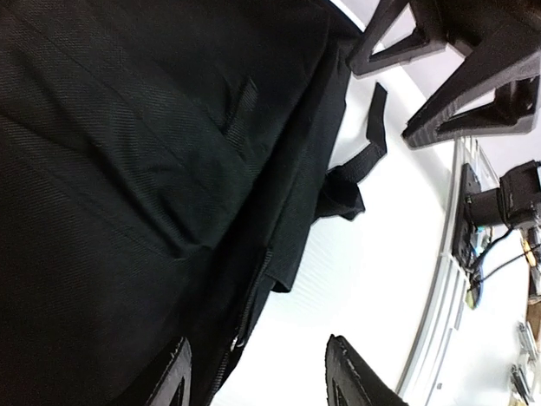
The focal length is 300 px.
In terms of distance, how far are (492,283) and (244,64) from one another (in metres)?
0.590

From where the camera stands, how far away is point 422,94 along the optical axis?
46.9 centimetres

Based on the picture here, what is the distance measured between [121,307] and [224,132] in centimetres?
9.2

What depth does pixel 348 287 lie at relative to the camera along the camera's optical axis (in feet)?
0.887

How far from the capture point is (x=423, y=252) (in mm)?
352

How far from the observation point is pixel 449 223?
1.317 feet

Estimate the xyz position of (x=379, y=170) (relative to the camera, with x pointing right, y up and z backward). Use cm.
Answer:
(13.0, 3.8, -33.6)

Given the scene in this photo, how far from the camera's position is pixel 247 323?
0.135 meters

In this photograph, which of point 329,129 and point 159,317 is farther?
point 329,129

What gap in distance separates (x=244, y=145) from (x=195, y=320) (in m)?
0.090

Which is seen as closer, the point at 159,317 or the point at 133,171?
the point at 133,171

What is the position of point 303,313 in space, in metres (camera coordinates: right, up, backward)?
(0.028, -0.094, -0.239)

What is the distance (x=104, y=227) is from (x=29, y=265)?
37 mm

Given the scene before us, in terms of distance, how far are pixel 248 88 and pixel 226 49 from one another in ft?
0.095

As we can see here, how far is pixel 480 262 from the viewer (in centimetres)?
40.9

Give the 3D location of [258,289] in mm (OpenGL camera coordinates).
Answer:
(-6, -42, -141)

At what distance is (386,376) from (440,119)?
28.4 cm

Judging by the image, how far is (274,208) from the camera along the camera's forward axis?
15.2 cm

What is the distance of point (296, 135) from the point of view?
0.168 meters

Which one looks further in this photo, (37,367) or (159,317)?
(159,317)

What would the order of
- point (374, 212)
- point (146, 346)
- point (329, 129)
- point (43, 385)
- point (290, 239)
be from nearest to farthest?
point (43, 385) < point (146, 346) < point (290, 239) < point (329, 129) < point (374, 212)

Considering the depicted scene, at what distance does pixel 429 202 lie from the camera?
1.268ft

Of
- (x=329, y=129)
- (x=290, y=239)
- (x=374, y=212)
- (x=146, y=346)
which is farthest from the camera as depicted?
(x=374, y=212)
